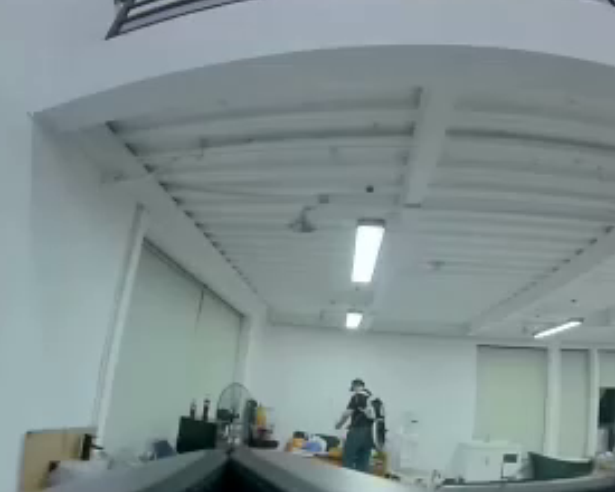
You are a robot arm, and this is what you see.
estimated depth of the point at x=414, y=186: 1.97m
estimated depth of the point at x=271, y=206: 2.65m
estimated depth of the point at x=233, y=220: 2.91m
